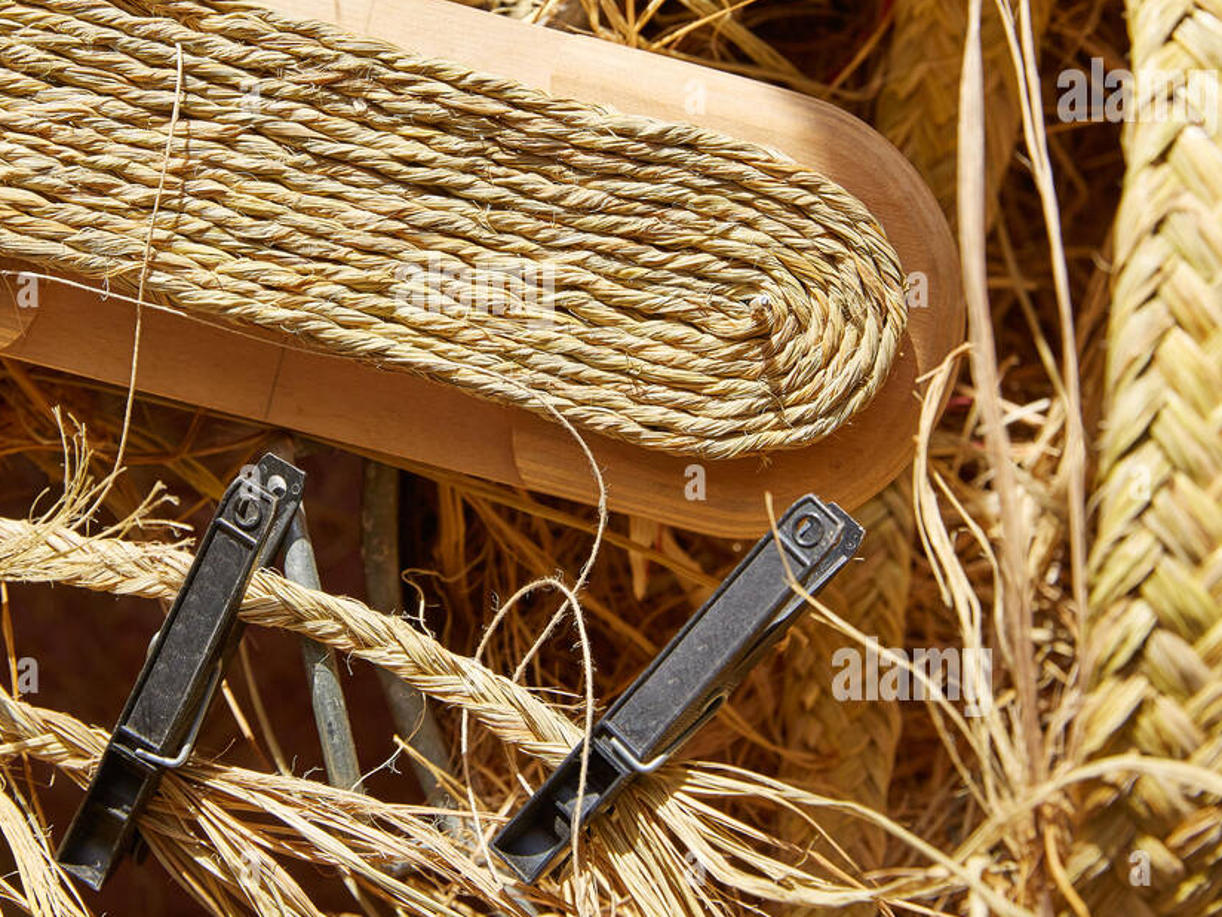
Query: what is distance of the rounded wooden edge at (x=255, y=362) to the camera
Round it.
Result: 36 centimeters.
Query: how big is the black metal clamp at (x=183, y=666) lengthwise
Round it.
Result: 8 centimeters.
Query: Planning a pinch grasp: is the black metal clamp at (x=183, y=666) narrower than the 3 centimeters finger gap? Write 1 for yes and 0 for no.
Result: 1
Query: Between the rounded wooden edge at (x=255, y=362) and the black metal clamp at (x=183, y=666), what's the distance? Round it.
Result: 6 centimeters.
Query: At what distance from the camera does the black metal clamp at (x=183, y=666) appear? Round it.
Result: 33 centimeters.
